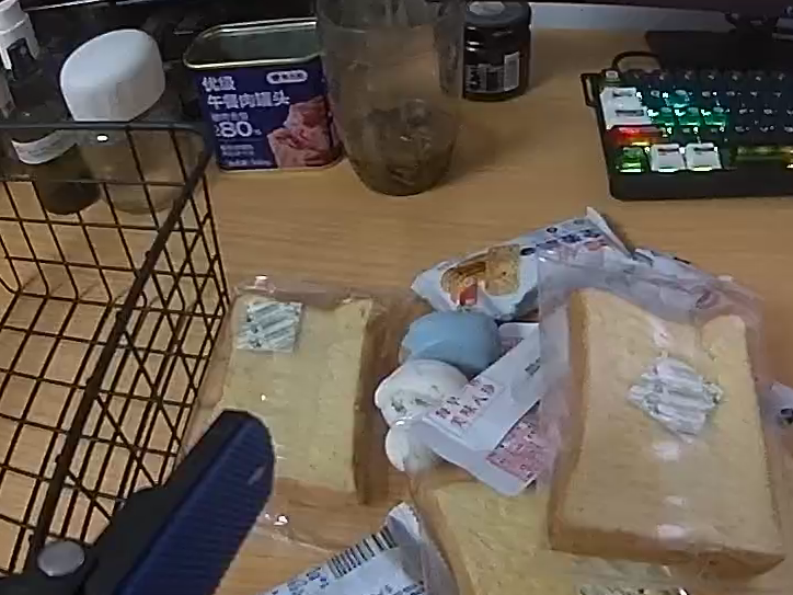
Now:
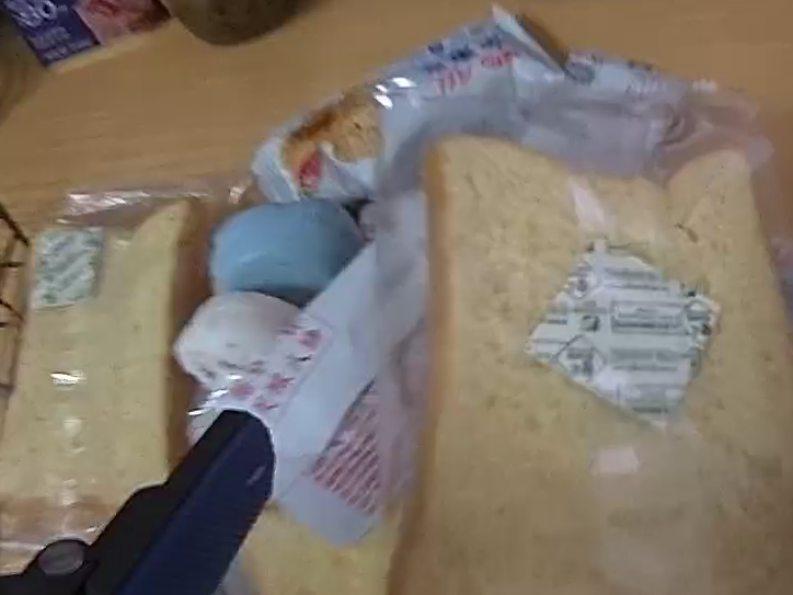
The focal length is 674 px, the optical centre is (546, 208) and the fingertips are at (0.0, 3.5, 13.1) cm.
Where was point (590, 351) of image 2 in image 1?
[657, 401]
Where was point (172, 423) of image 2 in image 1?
[359, 439]
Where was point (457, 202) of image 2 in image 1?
[592, 322]
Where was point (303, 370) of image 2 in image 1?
[484, 405]
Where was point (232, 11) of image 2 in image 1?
[403, 174]
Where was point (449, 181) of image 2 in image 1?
[588, 311]
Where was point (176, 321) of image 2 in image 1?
[366, 375]
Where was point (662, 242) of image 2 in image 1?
[696, 356]
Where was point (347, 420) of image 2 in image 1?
[509, 434]
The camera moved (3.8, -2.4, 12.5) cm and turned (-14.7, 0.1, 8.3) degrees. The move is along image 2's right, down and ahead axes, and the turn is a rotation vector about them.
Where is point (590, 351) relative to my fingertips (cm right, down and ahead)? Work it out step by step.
Same point in image 1: (657, 401)
Lens distortion: too large to triangulate
Depth ≈ 12.3 cm
Right of the camera = (x − centre x) × depth ÷ focal length = (590 − 546) × 12.3 ÷ 674 = 0.8 cm
Down from the camera = (y − centre y) × depth ÷ focal length = (351 − 208) × 12.3 ÷ 674 = 2.6 cm
Offset = (right, down, depth) − fingertips = (0.8, 2.6, 12.3) − (0.0, 3.5, 13.1) = (0.8, -0.9, -0.8) cm
If I closed now, would that point be between the fingertips? maybe
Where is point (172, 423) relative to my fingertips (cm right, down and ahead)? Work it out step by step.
Same point in image 1: (359, 439)
Lens distortion: too large to triangulate
Depth ≈ 17.2 cm
Right of the camera ≈ -11.2 cm
Down from the camera ≈ 6.4 cm
Offset = (right, down, depth) − fingertips = (-11.2, 6.4, 17.2) − (0.0, 3.5, 13.1) = (-11.2, 2.9, 4.1) cm
If I closed now, would that point be between the fingertips? no
